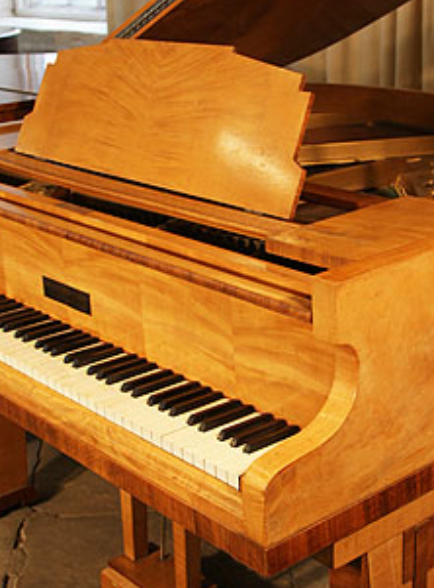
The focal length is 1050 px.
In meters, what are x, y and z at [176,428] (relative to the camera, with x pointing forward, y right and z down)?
(1.65, -0.06, 0.21)

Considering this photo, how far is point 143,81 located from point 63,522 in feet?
4.47

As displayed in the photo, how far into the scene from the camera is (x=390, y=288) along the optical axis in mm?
1479

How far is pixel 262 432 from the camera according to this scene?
1617 mm

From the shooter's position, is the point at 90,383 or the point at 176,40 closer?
the point at 90,383

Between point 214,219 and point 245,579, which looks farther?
point 245,579

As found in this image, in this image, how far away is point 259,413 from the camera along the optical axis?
5.56ft

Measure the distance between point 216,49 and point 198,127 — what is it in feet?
0.49

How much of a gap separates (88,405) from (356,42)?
10.7ft

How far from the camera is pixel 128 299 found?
1932 millimetres

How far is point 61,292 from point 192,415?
0.54 metres

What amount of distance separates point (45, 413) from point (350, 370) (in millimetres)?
619

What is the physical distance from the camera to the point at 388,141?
2361mm

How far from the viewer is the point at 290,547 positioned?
4.76ft

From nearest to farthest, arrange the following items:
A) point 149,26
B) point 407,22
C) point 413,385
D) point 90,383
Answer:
point 413,385, point 90,383, point 149,26, point 407,22

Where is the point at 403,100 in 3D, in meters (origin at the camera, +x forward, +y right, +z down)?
(2.85, 0.51, -0.53)

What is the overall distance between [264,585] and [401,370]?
4.06ft

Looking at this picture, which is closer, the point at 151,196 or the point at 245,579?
the point at 151,196

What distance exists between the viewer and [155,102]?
2.05 metres

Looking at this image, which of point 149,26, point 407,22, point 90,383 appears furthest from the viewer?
point 407,22

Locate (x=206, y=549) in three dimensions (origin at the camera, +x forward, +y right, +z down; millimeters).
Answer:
(2752, -28, 668)

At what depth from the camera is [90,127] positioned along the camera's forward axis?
223cm

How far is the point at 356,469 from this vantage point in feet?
4.94
